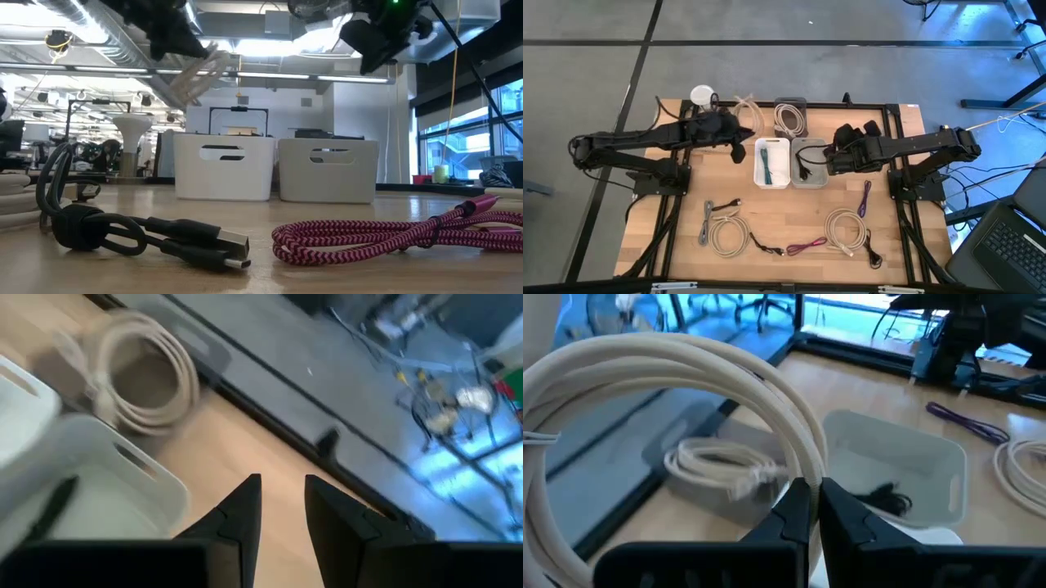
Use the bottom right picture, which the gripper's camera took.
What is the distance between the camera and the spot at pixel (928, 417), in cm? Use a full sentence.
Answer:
The spot at pixel (928, 417) lies at roughly 52.3 cm from the camera.
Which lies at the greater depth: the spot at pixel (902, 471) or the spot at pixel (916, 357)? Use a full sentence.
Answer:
In terms of distance to the camera, between the spot at pixel (902, 471) and the spot at pixel (916, 357) the larger belongs to the spot at pixel (916, 357).
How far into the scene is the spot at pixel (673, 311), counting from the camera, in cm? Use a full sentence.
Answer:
Looking through the camera, the spot at pixel (673, 311) is about 276.6 cm away.
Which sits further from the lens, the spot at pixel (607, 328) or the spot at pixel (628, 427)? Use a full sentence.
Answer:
Checking the spot at pixel (628, 427) against the spot at pixel (607, 328), the farther from the camera turns out to be the spot at pixel (607, 328).
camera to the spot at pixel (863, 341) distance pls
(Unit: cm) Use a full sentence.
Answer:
In this image, the depth of the spot at pixel (863, 341) is roughly 71.0 cm.
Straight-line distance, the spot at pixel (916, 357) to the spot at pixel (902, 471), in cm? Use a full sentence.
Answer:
The segment joining the spot at pixel (916, 357) and the spot at pixel (902, 471) has a length of 35.2 cm.
